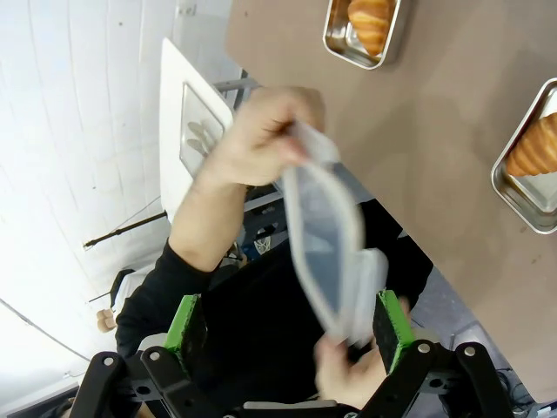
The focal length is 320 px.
Pixel (211, 85) vs pixel (33, 150): is the first one farther from the camera?
A) Yes
B) No
B) No
Pixel (83, 152) vs pixel (51, 59): is the first one farther from the camera?
A) Yes
B) No
A) Yes
Pixel (526, 289) vs pixel (90, 160): is the first one farther from the camera?
A) No
B) Yes
A) No
Please report the distance between the lens and pixel (255, 380).
A) 25.2 centimeters
B) 47.1 centimeters
B) 47.1 centimeters
How far is it from pixel (90, 160) over to pixel (526, 289)?
A) 1073.0 centimeters
B) 203.7 centimeters
C) 616.6 centimeters
D) 354.4 centimeters
B) 203.7 centimeters
Judging from the image, how far is pixel (83, 152) from pixel (33, 150)?
A) 154.0 centimeters
B) 32.0 centimeters
C) 91.3 centimeters
D) 54.1 centimeters
B) 32.0 centimeters
